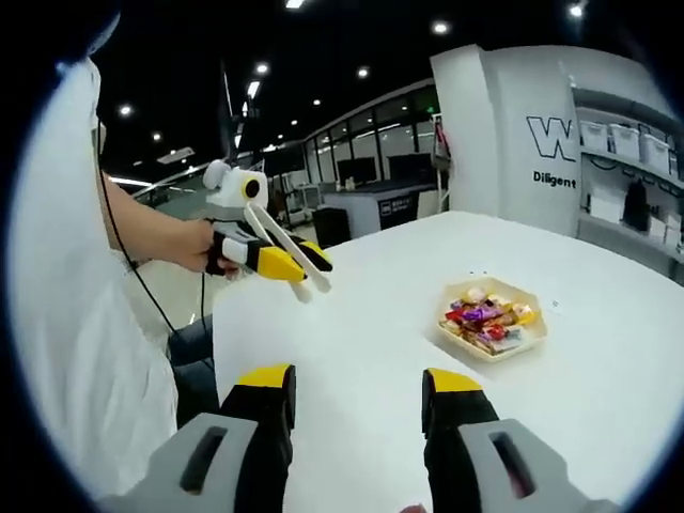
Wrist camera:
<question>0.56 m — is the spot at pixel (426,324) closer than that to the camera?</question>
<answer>yes</answer>
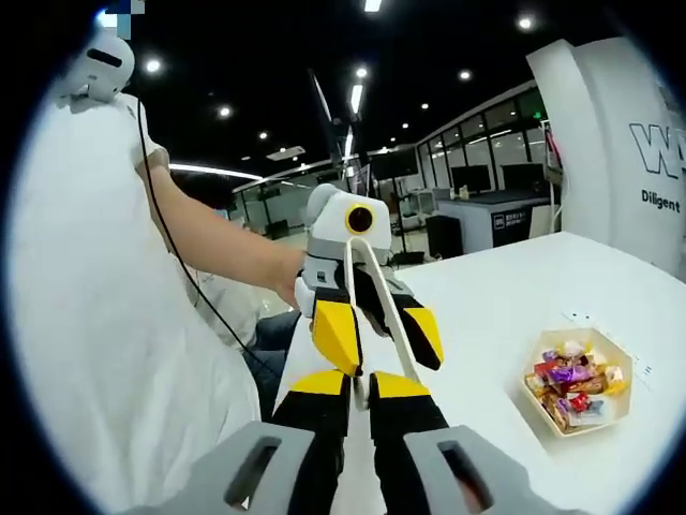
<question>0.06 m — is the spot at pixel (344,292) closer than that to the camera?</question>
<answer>no</answer>
